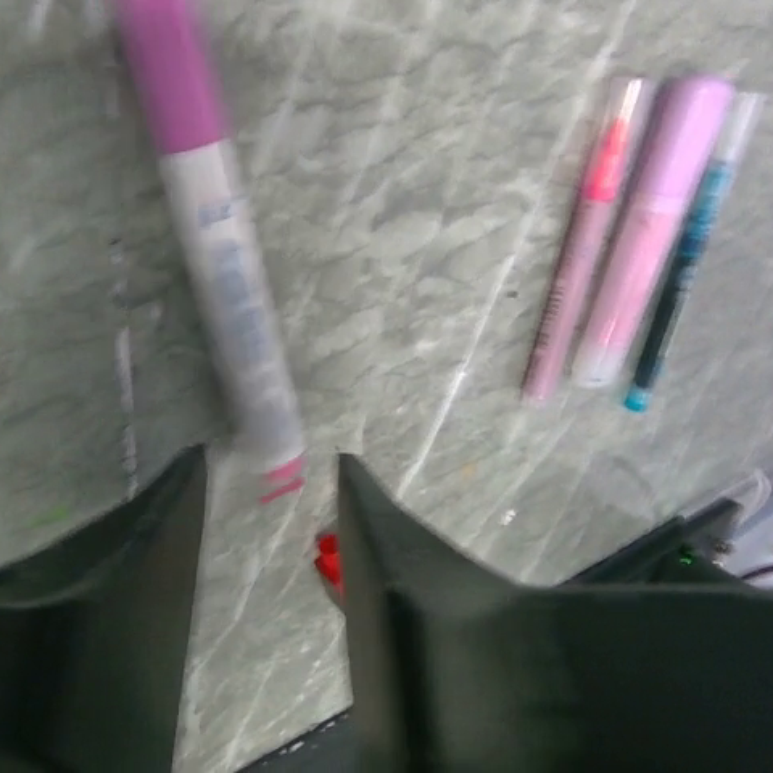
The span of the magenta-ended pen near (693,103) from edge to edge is 2.1 cm.
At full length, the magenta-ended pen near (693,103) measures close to 11.7 cm.
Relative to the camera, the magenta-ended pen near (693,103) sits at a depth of 21.3 cm.
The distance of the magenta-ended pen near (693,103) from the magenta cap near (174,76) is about 18.8 cm.
